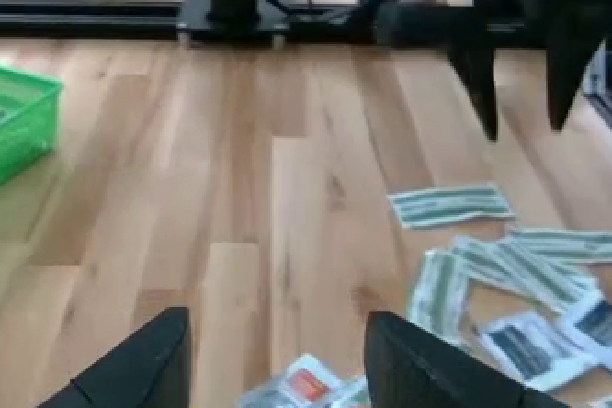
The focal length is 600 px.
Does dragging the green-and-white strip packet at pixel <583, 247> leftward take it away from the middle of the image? no
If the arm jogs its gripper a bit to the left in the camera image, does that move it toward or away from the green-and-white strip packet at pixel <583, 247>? away from
